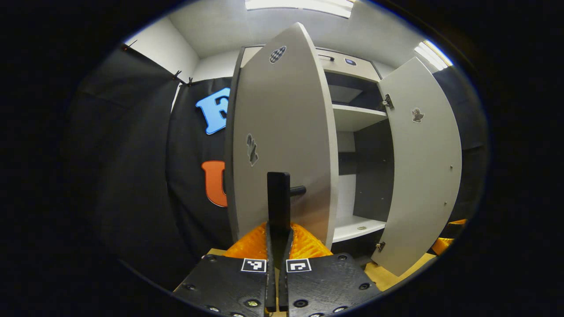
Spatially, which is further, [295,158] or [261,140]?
[261,140]

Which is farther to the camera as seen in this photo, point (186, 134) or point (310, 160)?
point (186, 134)

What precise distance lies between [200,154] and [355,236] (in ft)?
2.591

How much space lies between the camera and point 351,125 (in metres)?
0.457

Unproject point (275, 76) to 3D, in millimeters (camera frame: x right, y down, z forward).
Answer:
(-8, -149, 186)

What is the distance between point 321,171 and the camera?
130 millimetres

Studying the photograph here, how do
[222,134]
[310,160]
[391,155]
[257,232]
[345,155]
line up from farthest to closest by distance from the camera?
[222,134] → [345,155] → [391,155] → [310,160] → [257,232]

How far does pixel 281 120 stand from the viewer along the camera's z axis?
0.175m

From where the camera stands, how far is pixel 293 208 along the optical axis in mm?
156

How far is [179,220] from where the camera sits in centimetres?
58.5

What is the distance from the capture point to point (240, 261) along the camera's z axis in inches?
2.44

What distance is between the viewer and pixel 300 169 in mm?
151

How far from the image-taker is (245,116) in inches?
9.96

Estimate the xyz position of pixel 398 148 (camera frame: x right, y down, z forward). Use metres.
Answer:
(0.345, -0.040, 0.307)

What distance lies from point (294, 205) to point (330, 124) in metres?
0.107

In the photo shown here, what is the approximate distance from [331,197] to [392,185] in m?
0.382

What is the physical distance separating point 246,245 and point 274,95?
209 millimetres

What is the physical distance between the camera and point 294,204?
0.155 m

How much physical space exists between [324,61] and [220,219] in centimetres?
89.6

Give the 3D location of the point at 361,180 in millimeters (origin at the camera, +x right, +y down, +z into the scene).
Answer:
(345, 100, 529)

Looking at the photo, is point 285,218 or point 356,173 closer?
point 285,218

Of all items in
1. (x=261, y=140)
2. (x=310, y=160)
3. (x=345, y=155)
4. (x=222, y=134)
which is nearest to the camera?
(x=310, y=160)

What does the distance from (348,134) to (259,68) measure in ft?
1.557
